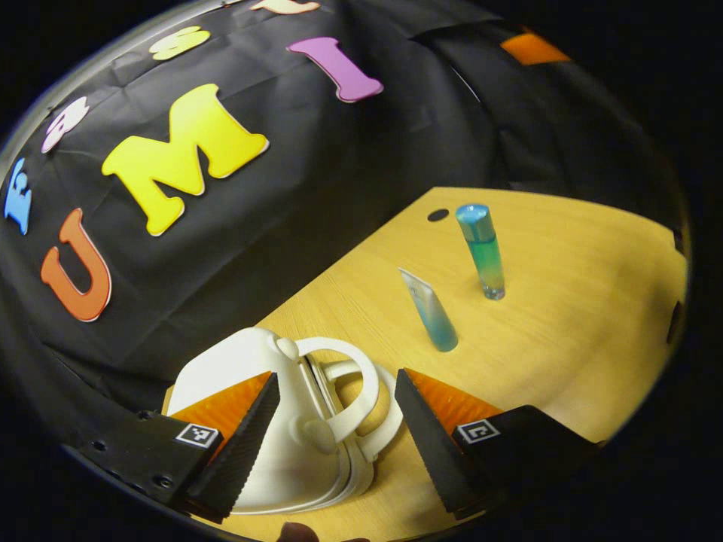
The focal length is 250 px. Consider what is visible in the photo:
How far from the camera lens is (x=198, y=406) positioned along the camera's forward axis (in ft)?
0.255

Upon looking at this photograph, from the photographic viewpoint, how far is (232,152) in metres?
0.378

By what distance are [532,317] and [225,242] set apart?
54.4 cm

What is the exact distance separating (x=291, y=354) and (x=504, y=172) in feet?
2.901

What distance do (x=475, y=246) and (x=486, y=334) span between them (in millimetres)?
122

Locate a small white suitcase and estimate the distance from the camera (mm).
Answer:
[300, 440], 117 mm

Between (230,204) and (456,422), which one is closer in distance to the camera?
(456,422)

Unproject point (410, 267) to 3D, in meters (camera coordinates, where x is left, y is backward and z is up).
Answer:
(-0.090, -0.425, 0.007)

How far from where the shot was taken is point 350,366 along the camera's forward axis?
24.7 cm

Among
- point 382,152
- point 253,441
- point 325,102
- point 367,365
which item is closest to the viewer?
point 253,441

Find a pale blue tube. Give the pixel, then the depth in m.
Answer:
[431, 320], 0.211 m

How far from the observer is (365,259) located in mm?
521

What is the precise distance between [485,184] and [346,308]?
648 mm

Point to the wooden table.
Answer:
(575, 316)

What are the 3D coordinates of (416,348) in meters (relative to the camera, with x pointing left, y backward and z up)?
(-0.072, -0.286, -0.112)

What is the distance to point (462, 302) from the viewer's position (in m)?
0.306

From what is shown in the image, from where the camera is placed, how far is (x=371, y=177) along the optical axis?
0.520 m

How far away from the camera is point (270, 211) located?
453 mm

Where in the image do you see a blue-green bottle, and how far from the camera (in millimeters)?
(483,252), 218 millimeters

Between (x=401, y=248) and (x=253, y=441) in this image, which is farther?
(x=401, y=248)

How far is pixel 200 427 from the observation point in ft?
0.188
